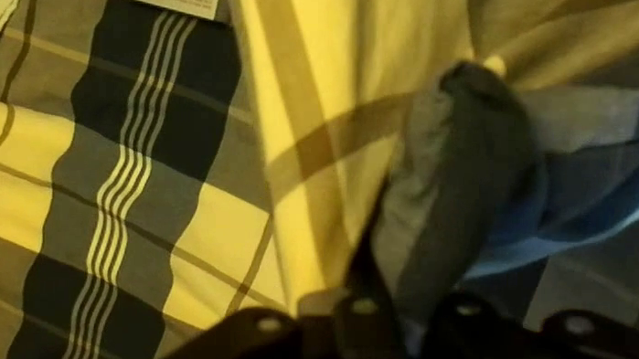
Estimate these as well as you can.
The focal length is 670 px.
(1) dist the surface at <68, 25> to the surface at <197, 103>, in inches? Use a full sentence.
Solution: As the crow flies, the surface at <68, 25> to the surface at <197, 103> is 6.6 in.
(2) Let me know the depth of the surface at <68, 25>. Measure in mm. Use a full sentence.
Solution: From where the picture was taken, the surface at <68, 25> is about 667 mm away.
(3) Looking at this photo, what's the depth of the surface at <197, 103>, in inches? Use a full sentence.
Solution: The z-distance from the camera to the surface at <197, 103> is 24.8 in.
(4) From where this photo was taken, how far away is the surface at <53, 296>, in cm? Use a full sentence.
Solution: The surface at <53, 296> appears at a camera distance of 69.2 cm.
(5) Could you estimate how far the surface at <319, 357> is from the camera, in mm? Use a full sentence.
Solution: The depth of the surface at <319, 357> is 119 mm.
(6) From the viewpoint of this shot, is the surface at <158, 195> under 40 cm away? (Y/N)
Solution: N
